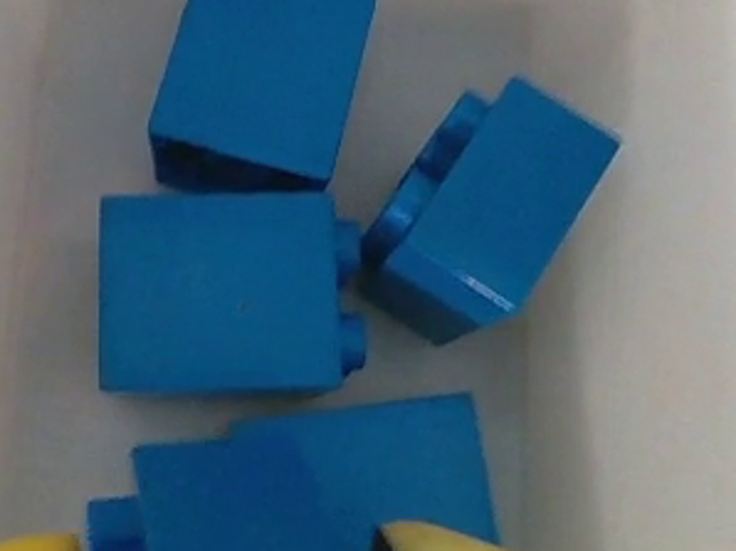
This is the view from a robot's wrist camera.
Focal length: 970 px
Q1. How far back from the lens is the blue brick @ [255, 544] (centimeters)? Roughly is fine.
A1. It's about 10 centimeters away.

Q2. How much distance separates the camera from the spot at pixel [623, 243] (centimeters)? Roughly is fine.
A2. Close to 15 centimeters.

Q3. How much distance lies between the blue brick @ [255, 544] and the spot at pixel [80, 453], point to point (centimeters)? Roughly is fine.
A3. That's roughly 9 centimeters.

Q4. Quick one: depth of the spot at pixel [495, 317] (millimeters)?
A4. Maybe 153 millimeters.

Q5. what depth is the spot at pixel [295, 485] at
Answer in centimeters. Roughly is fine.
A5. Roughly 11 centimeters.

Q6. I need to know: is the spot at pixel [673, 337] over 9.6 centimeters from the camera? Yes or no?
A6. yes

